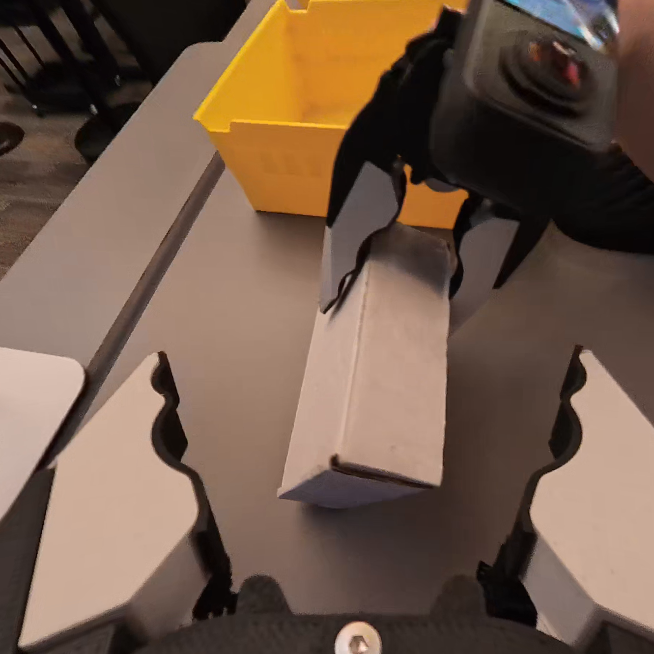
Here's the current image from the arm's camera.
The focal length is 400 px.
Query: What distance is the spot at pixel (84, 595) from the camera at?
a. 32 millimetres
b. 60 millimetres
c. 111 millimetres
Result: b
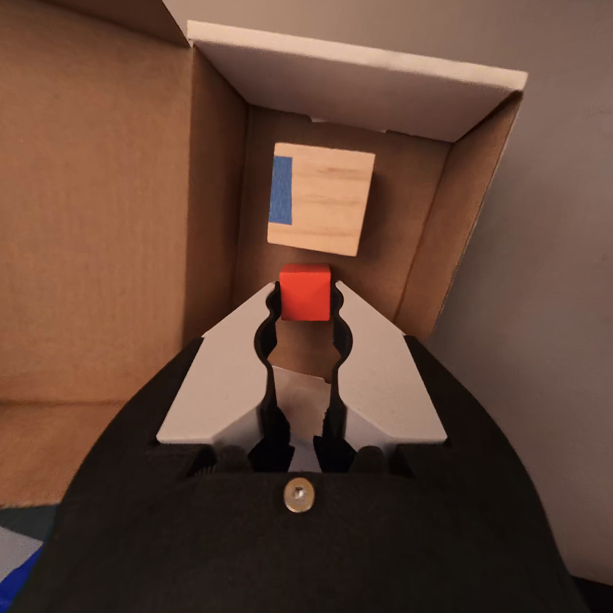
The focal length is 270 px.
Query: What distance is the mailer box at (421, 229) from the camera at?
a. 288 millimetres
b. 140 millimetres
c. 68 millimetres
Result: b
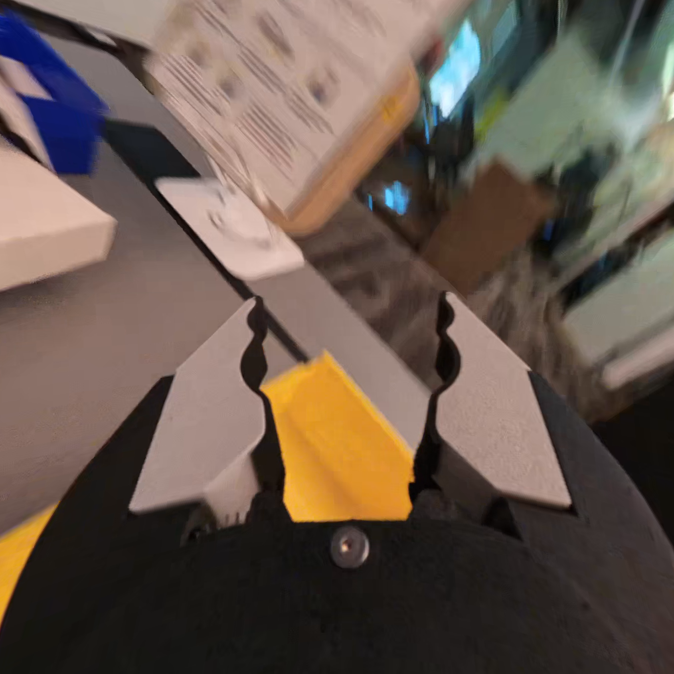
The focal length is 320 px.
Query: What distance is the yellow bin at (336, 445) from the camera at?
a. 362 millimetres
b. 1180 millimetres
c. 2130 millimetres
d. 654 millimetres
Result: a
